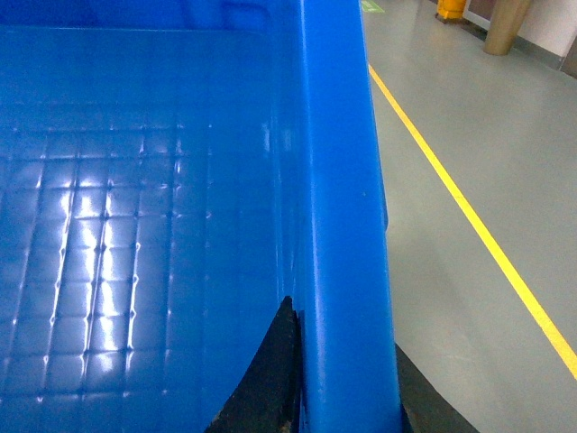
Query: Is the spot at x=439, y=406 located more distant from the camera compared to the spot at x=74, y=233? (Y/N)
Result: N
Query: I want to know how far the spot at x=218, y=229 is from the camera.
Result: About 9.1 inches
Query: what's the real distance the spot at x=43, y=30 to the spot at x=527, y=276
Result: About 63.2 inches
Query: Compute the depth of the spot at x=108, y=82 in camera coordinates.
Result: About 10.2 inches
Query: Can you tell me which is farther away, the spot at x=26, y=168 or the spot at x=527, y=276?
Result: The spot at x=527, y=276
